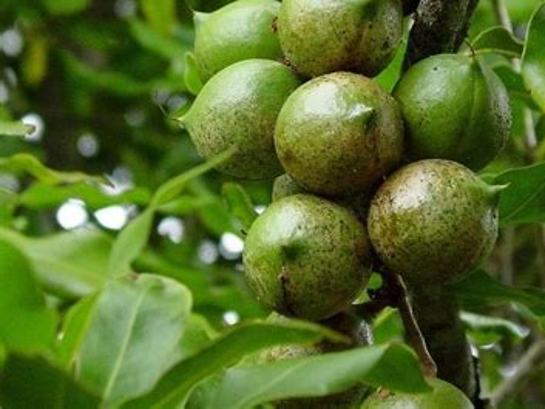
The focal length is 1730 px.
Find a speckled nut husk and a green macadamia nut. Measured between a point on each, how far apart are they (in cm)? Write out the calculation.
Speckled nut husk: pixel (340, 135), depth: about 38.9 cm
Green macadamia nut: pixel (308, 256), depth: about 38.3 cm
Offset in the image plane: about 2.8 cm
Depth offset = 38.9 - 38.3 = 0.6 cm
Straight-line distance = sqrt(offset in the image plane^2 + depth offset^2) = sqrt(2.8^2 + 0.6^2) = 2.9 cm
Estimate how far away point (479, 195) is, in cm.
38.4
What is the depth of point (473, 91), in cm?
40.0
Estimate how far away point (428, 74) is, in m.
0.403
